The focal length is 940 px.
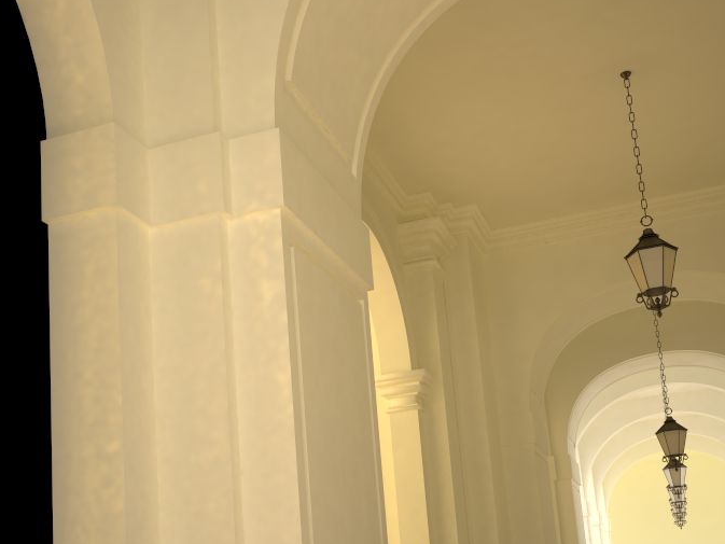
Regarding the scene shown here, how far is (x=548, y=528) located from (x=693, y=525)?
2617 centimetres

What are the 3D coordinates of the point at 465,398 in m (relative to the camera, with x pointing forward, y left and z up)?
(12.01, -1.33, -1.61)

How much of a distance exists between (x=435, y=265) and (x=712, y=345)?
280 inches

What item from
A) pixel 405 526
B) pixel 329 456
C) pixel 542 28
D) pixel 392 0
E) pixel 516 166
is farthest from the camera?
pixel 516 166

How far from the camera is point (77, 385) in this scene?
4.51m

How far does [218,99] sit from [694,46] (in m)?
6.00

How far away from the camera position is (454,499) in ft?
35.7

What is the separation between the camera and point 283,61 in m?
5.27

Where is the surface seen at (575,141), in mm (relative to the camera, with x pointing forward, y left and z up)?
(11169, -2434, 1452)

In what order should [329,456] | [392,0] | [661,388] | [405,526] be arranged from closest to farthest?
[329,456], [392,0], [405,526], [661,388]

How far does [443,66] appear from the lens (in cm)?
951

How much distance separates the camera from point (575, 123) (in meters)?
10.8

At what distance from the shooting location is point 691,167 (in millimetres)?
12052

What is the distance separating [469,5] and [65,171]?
484cm

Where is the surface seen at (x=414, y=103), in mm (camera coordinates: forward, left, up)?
(10112, -530, 1688)

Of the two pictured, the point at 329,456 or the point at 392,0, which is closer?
the point at 329,456

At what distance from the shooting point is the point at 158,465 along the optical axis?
458cm

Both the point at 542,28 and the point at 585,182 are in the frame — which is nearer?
the point at 542,28

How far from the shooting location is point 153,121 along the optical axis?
5.21 m

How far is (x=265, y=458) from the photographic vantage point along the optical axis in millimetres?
4515

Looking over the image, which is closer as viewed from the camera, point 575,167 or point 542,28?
point 542,28

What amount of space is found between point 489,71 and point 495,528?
5.37 metres

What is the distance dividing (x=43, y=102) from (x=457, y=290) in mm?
8051
